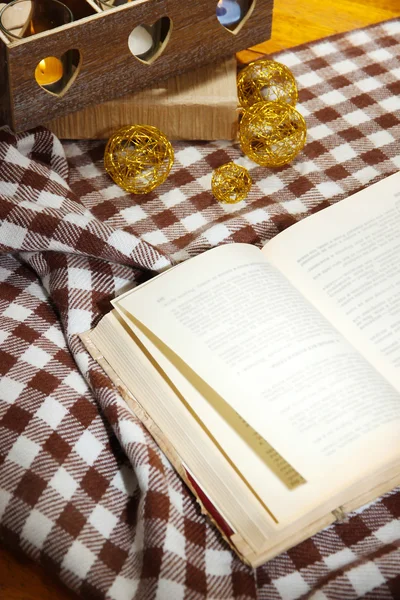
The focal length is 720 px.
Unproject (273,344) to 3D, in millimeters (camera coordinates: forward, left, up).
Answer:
(621, -63, -38)

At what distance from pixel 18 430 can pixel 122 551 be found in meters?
0.14

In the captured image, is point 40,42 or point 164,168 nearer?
point 40,42

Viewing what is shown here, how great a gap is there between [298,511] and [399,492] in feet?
0.38

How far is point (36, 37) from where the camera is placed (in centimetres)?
68

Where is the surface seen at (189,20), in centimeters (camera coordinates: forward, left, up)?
(77, 1, 30)

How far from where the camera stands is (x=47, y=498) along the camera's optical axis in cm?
59

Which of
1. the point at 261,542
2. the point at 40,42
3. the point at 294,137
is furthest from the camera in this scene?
the point at 294,137

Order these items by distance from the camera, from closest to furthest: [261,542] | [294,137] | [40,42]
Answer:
[261,542] → [40,42] → [294,137]

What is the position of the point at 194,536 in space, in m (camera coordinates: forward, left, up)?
(0.58, 0.00, -0.19)

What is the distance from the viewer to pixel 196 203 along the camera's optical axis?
802 mm

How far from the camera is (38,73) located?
0.73 m

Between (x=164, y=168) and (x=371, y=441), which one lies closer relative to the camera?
(x=371, y=441)

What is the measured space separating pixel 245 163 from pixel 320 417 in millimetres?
363

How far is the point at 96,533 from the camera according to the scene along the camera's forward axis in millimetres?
580

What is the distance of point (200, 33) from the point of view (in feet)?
2.60

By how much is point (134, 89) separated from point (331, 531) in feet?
1.63

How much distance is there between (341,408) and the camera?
1.93 ft

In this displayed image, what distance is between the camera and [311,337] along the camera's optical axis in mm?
632

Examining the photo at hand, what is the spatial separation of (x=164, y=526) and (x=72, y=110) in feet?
1.44

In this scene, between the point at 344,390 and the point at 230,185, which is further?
the point at 230,185

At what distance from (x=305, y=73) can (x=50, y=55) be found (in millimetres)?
383

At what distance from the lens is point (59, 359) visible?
2.21 feet
